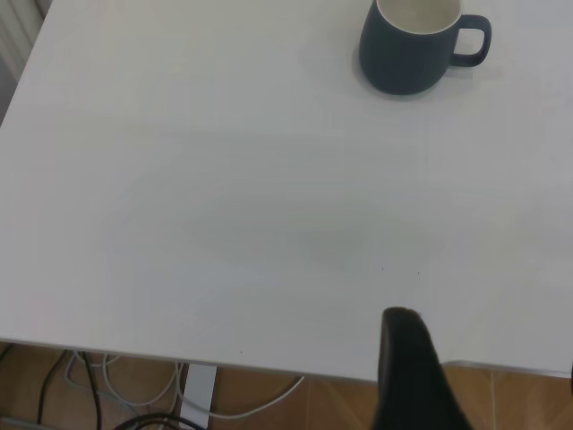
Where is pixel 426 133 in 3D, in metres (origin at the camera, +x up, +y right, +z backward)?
(0.088, 0.133, -0.548)

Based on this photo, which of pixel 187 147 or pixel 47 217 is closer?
pixel 47 217

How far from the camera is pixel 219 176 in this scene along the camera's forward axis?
0.518 m

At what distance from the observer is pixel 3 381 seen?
1.342 m

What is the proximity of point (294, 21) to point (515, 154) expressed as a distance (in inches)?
10.79

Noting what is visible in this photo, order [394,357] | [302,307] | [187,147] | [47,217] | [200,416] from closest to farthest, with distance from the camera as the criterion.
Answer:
[394,357] < [302,307] < [47,217] < [187,147] < [200,416]

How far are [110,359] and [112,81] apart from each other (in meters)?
0.981

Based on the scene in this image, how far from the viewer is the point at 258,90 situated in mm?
564

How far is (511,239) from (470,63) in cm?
20.2

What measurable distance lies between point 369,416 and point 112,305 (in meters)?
0.975

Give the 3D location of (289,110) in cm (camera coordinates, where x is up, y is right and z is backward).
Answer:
(11.2, -0.3, -55.5)

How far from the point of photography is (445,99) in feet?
1.861

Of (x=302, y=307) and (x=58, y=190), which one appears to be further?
(x=58, y=190)

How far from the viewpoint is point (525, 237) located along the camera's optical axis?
0.497 m

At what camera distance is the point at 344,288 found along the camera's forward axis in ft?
1.544

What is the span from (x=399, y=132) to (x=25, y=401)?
1.191m

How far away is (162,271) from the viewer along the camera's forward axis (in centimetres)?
47.4

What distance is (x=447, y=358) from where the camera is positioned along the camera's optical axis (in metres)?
0.447

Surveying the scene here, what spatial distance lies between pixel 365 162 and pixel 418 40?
11.8cm

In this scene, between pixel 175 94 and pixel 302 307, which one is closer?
pixel 302 307

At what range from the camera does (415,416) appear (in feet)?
0.272

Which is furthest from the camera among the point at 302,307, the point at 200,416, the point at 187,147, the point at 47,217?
the point at 200,416

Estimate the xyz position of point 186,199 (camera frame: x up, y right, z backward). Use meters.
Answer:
(0.021, -0.098, -0.505)
